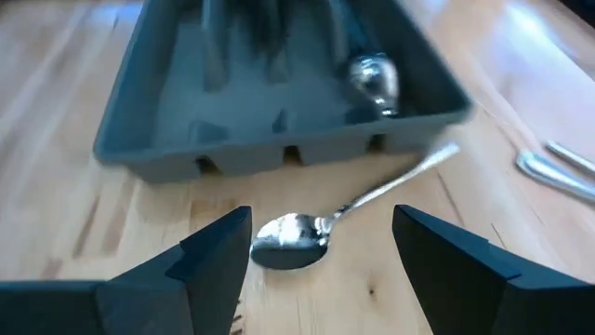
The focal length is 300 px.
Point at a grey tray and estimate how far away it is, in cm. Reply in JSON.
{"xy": [167, 153], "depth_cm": 17.9}
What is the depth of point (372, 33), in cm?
31.3
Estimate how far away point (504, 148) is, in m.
0.229
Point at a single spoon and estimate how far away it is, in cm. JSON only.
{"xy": [307, 236], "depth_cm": 17.9}
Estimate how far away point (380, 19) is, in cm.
29.9
